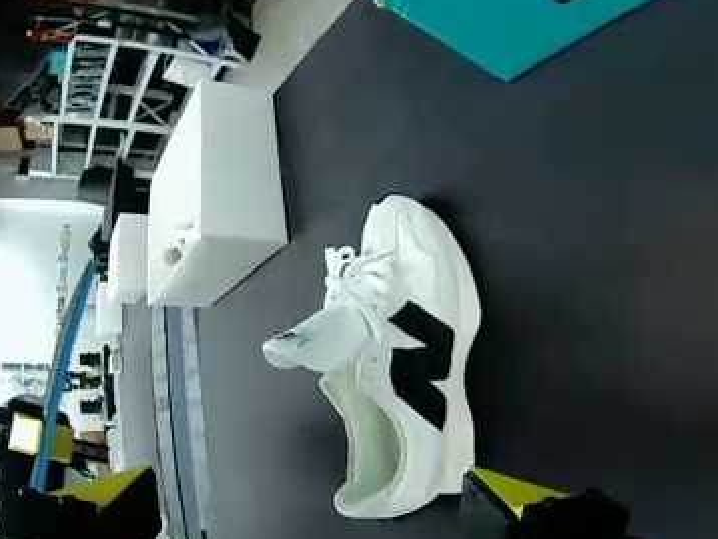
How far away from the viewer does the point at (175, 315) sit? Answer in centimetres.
Approximately 121.6cm.
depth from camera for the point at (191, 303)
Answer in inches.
That's 33.1in.
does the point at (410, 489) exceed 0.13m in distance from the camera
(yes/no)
Yes.
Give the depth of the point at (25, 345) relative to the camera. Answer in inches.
Roughly 136.5in.
